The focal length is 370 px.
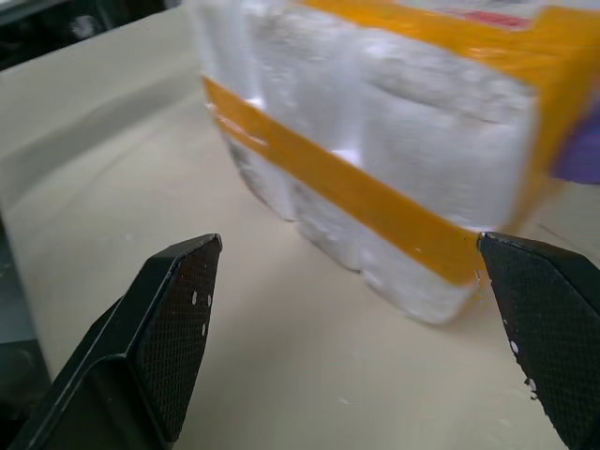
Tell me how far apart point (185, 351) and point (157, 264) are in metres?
0.02

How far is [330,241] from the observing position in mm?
296

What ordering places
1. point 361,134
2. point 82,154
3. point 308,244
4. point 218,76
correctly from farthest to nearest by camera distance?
point 82,154, point 308,244, point 218,76, point 361,134

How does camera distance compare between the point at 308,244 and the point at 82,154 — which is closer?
the point at 308,244

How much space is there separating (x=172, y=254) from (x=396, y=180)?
133 millimetres

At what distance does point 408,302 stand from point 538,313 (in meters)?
0.19

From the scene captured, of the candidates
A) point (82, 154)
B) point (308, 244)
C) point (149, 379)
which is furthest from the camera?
point (82, 154)

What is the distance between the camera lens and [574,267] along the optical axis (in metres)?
0.07

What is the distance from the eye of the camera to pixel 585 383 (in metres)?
0.06

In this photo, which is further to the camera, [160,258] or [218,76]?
[218,76]

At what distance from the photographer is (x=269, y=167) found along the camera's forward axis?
292 mm

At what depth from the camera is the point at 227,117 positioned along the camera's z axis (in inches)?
11.46

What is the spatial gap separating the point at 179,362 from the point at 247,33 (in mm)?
194

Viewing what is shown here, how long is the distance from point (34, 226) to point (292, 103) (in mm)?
341

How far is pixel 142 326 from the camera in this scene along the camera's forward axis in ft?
0.20

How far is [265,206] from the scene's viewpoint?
1.213ft

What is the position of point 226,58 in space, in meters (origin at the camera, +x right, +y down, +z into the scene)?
(-0.046, -0.109, 0.242)

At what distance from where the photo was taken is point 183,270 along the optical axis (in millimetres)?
75

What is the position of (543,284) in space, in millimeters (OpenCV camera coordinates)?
(50, 12, 74)

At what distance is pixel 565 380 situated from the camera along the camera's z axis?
6.7 centimetres

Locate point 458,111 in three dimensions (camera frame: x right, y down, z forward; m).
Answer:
(0.057, -0.040, 0.130)

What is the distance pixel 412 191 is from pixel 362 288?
0.14 metres

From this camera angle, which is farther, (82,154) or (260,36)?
(82,154)
